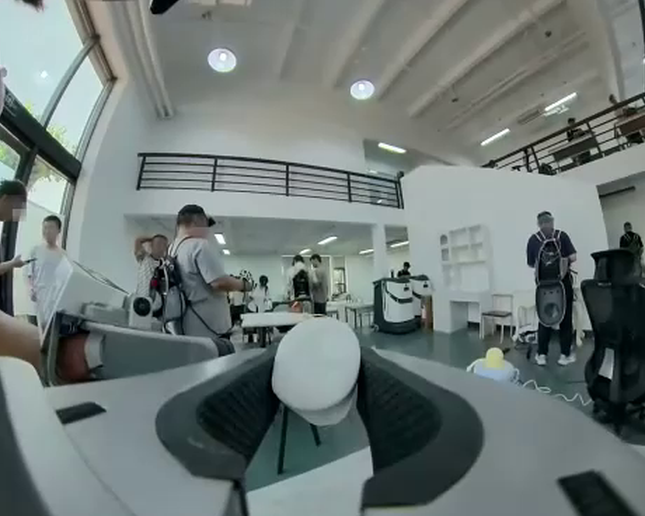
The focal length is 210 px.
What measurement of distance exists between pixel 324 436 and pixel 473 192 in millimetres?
4392

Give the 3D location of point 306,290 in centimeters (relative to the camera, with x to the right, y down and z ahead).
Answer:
(-26.0, 53.8, 341.1)

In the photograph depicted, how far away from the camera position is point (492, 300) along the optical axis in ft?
9.959

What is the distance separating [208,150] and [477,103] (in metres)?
7.480

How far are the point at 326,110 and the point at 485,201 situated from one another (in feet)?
13.983

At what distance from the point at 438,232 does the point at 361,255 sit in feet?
9.106

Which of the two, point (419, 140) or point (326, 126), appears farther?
point (419, 140)

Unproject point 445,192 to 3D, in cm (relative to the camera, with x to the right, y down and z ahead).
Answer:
(264.4, -137.3, 405.3)

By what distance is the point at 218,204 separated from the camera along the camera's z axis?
3.638 metres

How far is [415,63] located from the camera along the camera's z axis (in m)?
3.849

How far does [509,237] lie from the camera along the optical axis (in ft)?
9.358

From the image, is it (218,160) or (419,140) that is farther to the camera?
(419,140)

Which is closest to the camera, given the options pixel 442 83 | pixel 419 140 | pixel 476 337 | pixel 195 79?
pixel 476 337

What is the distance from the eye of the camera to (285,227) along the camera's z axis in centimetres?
473.2

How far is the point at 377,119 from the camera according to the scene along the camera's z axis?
5235 millimetres

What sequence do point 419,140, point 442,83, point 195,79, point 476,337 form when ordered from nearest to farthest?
point 476,337
point 195,79
point 442,83
point 419,140

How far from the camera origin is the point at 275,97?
4.217m

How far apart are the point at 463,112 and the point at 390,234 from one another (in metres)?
4.654

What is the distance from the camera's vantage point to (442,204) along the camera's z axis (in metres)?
4.119

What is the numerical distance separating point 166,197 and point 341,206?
3.568 meters

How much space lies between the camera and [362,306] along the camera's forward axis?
4731 mm

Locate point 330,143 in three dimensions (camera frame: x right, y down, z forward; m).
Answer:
(0.195, -2.764, 4.696)
